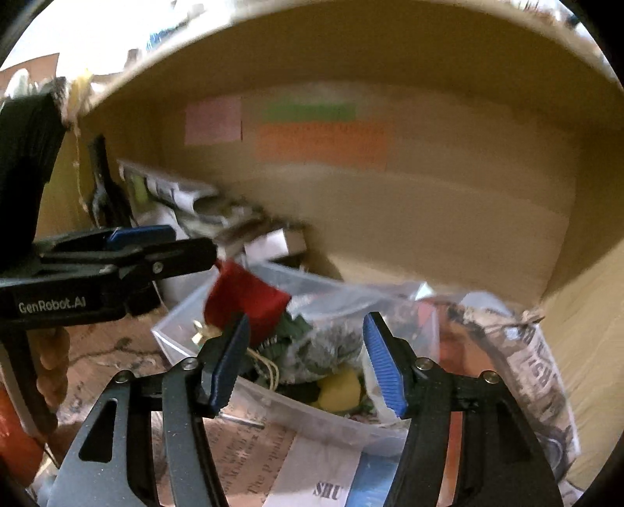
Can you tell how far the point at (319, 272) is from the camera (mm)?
422 millimeters
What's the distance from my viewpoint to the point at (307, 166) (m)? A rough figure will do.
0.35 meters
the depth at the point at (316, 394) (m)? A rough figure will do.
0.18 meters
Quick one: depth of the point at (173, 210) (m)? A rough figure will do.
0.32 meters
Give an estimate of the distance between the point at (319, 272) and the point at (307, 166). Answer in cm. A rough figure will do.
18 centimeters
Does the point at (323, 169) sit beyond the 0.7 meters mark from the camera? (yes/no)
No
